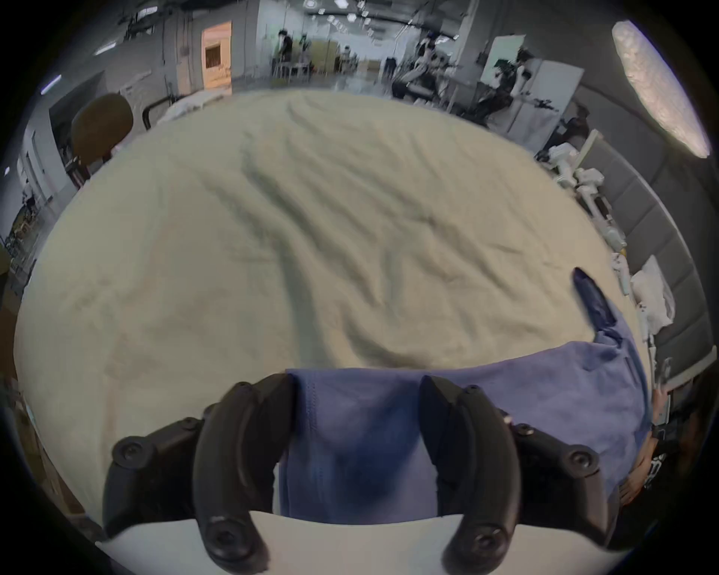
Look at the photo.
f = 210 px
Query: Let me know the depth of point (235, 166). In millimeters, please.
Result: 192mm.
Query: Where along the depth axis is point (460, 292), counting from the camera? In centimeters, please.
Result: 14.7cm.
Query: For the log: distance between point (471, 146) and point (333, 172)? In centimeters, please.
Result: 38.3cm.
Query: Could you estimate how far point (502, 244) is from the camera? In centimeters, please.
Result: 19.1cm.
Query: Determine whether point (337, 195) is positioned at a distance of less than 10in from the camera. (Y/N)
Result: Y.
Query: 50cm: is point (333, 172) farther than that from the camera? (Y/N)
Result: N.
